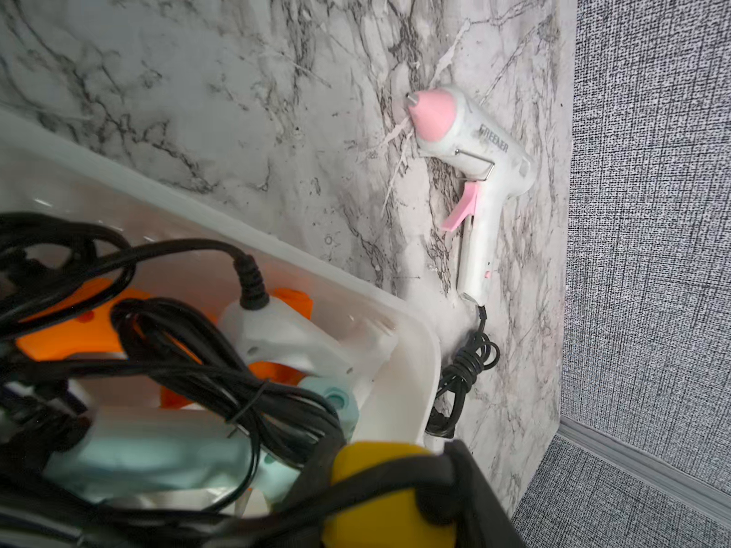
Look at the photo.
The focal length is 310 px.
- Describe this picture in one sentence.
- A white and pink glue gun lies on a marbled surface beside a white bin full of corded tools, with a grey fabric-like panel on the right.
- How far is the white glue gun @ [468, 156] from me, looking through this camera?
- 0.217 m.
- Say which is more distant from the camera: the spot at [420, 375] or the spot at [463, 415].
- The spot at [463, 415].
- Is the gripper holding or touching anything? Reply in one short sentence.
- The gripper doesn't appear to be holding anything.
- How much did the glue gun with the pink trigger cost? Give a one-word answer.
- Unknown
